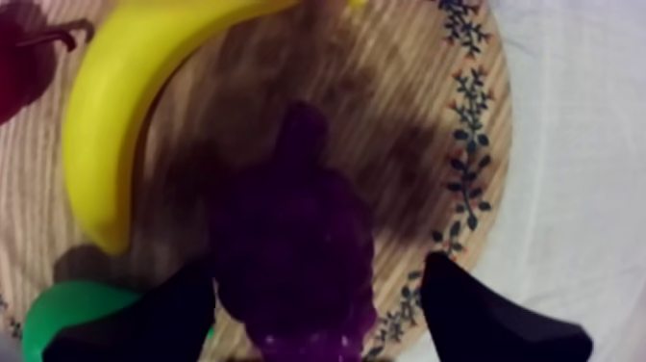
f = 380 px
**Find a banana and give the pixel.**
x=126, y=116

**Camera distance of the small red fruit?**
9.8 cm, roughly.

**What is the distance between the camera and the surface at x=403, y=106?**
Depth: 15.2 cm.

